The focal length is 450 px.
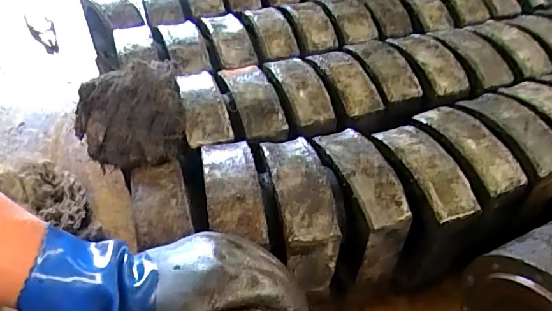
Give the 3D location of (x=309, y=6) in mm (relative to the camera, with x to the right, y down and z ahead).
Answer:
(55, -247, 748)

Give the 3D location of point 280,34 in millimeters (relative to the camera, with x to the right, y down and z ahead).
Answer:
(7, -184, 691)

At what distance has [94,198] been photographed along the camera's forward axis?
0.70 metres

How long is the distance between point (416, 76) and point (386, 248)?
25.8cm

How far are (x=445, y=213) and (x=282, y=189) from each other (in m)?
0.18

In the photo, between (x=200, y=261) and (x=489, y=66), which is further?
(x=489, y=66)

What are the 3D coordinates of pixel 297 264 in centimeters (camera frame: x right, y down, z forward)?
(2.5, 12.5, 51.9)

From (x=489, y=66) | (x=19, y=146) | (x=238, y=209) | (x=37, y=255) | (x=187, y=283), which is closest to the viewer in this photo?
(x=37, y=255)

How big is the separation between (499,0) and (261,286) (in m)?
0.72

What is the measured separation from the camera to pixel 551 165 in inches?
21.46

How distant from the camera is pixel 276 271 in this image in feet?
1.21

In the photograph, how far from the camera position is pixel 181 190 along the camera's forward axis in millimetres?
507

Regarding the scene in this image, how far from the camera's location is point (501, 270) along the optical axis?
1.484 feet

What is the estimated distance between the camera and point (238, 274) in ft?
1.12

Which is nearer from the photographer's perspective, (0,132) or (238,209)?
(238,209)

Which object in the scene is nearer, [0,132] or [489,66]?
[489,66]

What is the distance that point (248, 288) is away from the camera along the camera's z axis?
0.34 meters

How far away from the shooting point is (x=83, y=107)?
0.56 m

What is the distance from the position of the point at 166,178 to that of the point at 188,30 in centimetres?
28.7

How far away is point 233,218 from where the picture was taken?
1.606 feet

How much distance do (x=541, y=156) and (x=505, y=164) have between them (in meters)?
0.05

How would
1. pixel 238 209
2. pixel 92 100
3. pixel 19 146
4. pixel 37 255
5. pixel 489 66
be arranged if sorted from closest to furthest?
pixel 37 255, pixel 238 209, pixel 92 100, pixel 489 66, pixel 19 146

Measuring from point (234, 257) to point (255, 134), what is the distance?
0.25m
